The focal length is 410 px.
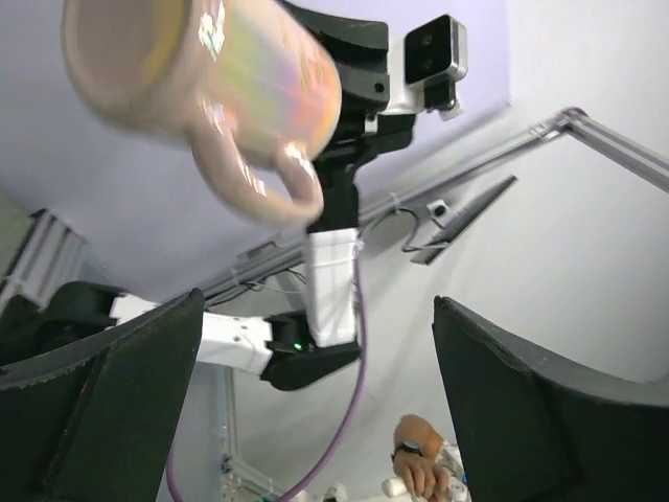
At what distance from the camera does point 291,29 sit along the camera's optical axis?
0.205 m

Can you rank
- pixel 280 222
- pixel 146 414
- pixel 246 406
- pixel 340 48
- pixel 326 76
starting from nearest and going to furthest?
1. pixel 146 414
2. pixel 280 222
3. pixel 326 76
4. pixel 340 48
5. pixel 246 406

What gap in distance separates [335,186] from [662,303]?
6.026 feet

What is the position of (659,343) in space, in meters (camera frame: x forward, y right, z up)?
(1.849, 1.490, -0.411)

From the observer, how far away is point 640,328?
1.712 metres

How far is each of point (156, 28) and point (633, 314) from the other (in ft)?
6.468

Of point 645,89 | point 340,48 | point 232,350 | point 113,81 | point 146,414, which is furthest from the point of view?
point 645,89

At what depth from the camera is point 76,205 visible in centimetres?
68.3

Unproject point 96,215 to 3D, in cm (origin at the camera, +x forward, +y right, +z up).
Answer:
(70.5, -41.0, 6.5)

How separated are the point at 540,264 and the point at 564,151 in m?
0.391

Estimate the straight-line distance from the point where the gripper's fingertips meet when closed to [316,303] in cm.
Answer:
33.5

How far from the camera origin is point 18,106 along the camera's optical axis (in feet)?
1.835

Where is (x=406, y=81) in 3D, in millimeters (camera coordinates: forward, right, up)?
(313, 56, 132)

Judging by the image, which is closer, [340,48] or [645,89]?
[340,48]

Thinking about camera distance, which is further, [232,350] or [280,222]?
[232,350]

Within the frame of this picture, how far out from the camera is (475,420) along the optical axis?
10.3 cm

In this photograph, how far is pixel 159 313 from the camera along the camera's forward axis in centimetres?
11.9

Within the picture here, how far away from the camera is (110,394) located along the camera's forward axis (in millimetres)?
89

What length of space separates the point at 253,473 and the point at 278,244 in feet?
1.640

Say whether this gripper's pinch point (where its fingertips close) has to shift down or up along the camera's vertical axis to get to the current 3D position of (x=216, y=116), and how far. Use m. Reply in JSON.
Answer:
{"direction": "up", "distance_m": 0.075}

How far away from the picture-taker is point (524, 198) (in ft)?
3.539

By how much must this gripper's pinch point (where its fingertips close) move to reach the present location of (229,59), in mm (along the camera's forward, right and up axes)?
(19, -37, 98)

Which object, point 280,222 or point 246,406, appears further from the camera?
point 246,406

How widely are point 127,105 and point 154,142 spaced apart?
0.537 meters

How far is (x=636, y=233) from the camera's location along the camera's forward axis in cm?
131.0

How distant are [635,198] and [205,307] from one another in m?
1.251

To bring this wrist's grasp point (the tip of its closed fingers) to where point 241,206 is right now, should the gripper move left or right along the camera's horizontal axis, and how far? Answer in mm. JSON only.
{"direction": "left", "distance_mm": 34}
